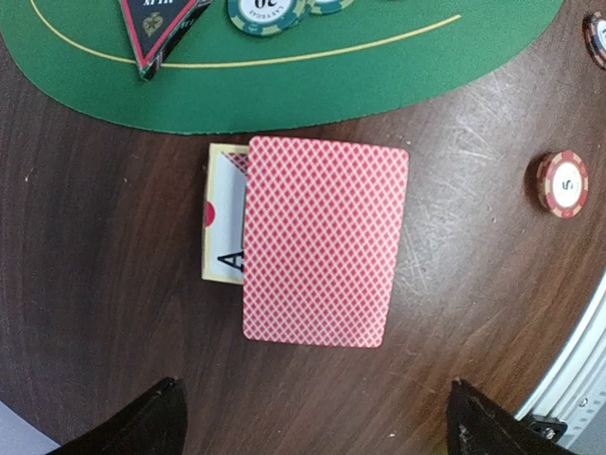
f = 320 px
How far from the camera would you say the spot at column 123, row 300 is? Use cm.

17.4 cm

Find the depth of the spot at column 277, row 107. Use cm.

14.8 cm

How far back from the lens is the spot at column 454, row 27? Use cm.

13.6 cm

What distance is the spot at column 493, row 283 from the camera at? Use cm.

17.1 cm

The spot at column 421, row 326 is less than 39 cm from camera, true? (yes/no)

Yes

